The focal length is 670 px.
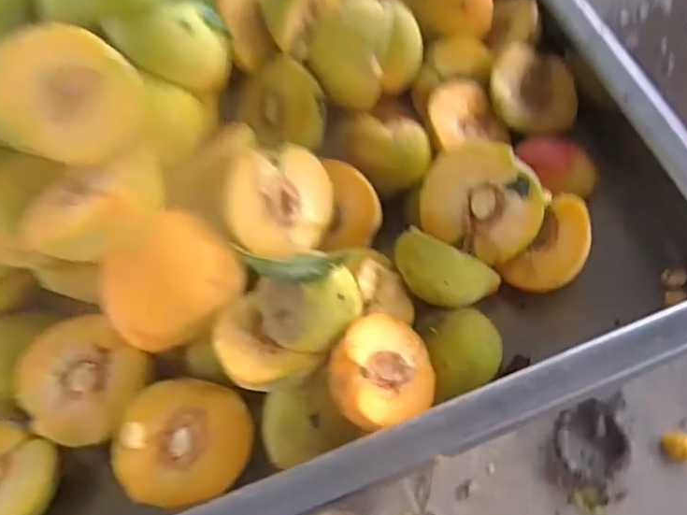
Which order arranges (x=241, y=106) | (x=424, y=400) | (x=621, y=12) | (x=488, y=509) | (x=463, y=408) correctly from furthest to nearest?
(x=621, y=12), (x=488, y=509), (x=241, y=106), (x=424, y=400), (x=463, y=408)

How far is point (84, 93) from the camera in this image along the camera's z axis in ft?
1.086

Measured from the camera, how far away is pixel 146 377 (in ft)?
1.226

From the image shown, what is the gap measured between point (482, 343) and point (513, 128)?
0.507 ft

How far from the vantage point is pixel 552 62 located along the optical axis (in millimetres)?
432

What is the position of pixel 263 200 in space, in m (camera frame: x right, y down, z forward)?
(-0.041, -0.030, 0.366)

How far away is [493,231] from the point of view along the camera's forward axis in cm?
36.4

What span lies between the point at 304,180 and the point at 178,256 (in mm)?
82

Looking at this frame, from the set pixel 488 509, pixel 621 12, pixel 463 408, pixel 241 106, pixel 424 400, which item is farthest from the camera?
pixel 621 12

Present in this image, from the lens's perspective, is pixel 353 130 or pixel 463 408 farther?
pixel 353 130

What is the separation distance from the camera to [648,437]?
689 mm

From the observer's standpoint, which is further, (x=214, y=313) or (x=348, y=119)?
(x=348, y=119)

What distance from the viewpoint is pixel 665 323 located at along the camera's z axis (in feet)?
1.013

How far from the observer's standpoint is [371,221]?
1.303 ft

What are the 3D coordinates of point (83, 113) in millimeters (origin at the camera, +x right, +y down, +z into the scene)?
(-118, -67, 333)

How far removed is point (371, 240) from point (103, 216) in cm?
14.8

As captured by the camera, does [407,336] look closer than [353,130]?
Yes

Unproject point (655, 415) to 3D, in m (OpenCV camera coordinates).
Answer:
(0.346, 0.176, 0.694)

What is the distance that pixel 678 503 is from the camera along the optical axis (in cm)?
66.8

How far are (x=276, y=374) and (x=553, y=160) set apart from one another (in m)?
0.216

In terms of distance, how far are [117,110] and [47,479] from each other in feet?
0.627

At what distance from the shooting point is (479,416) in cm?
30.7

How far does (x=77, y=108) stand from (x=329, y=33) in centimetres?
14.7
